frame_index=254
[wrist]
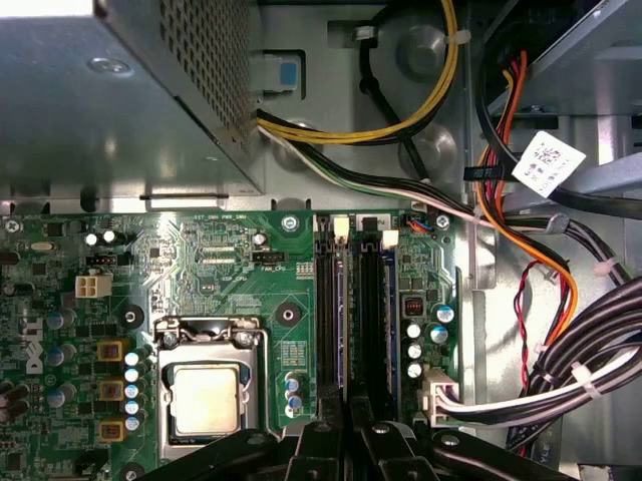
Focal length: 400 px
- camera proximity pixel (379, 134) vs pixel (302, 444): Pixel (302, 444)
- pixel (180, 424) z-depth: 18.0cm
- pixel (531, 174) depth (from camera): 11.9cm
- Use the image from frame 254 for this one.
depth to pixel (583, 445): 20.6cm
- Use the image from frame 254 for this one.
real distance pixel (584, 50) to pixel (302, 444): 15.4cm
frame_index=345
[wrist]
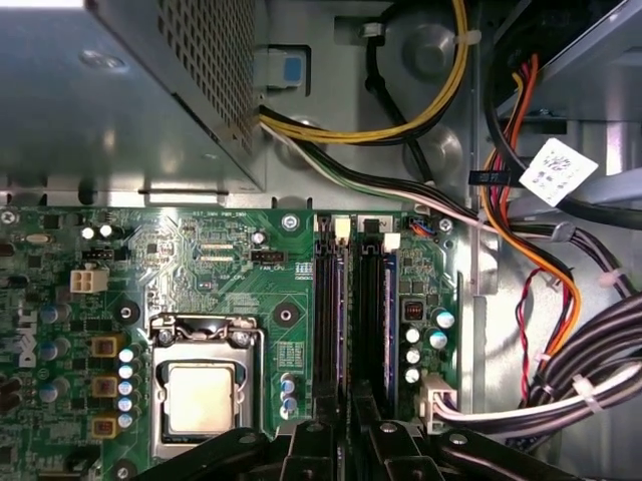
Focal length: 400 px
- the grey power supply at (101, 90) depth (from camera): 6.9cm
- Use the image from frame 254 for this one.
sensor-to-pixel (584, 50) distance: 13.4cm
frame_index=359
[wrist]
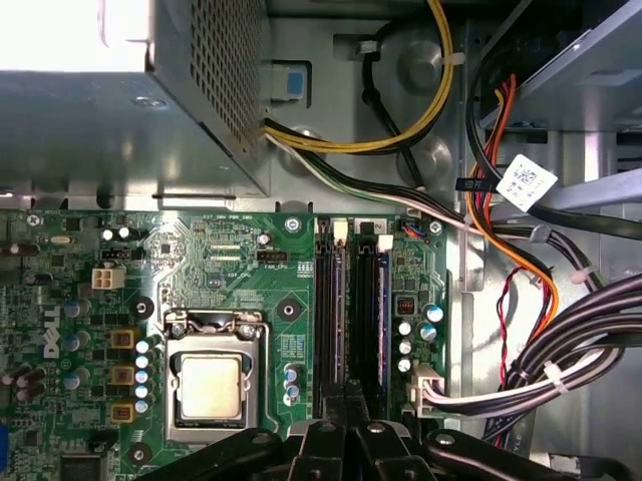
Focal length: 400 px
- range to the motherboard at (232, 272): 20.2cm
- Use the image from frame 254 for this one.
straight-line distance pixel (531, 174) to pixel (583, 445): 17.0cm
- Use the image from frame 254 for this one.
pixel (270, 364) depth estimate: 18.7cm
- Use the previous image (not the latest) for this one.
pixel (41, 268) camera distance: 18.5cm
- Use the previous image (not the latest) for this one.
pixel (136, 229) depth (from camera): 18.6cm
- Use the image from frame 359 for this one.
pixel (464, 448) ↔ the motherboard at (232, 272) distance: 13.6cm
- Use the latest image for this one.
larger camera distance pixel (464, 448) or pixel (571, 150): Pixel (571, 150)
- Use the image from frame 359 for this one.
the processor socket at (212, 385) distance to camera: 19.5cm
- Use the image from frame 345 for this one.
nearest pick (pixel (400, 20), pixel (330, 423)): Pixel (330, 423)
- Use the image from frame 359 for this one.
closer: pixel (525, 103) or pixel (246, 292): Pixel (525, 103)
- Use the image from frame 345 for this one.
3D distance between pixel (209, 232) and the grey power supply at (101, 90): 11.9cm
